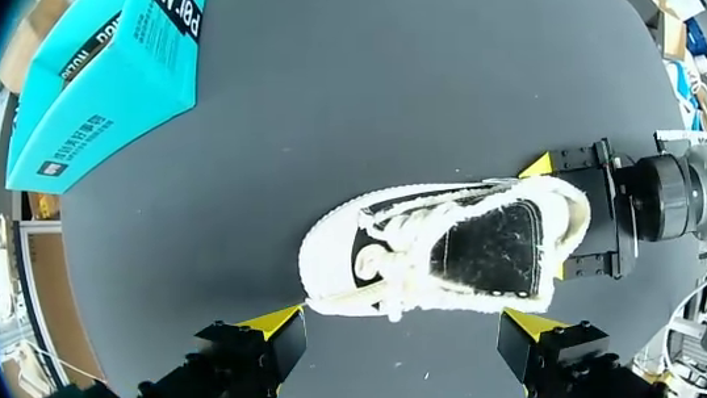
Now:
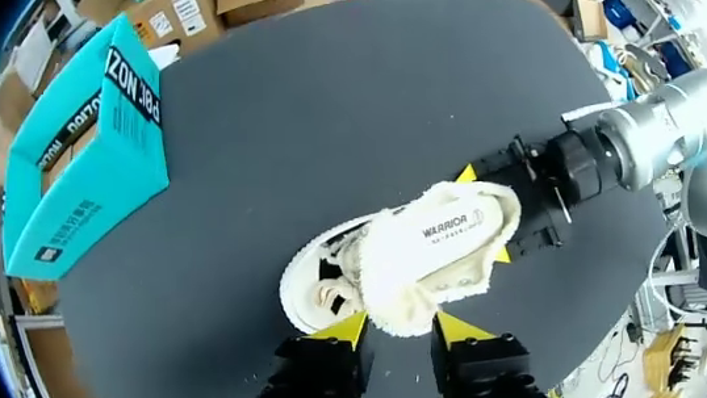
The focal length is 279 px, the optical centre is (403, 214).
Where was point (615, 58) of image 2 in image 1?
[689, 84]
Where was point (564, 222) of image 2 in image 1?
[631, 254]
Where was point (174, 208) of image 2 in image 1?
[195, 134]
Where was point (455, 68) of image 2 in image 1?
[545, 45]
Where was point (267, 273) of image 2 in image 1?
[291, 228]
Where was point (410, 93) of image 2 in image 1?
[494, 58]
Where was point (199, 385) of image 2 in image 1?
[190, 333]
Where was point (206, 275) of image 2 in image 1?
[219, 216]
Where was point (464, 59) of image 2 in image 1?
[555, 39]
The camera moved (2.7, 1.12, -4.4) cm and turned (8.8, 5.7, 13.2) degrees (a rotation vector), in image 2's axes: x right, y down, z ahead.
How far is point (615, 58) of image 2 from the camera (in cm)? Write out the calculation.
Same point in image 1: (689, 84)
Lens distortion: too large to triangulate
Depth ≈ 79.1 cm
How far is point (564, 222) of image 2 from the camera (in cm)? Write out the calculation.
Same point in image 1: (631, 254)
Lens distortion: too large to triangulate
Depth ≈ 26.2 cm
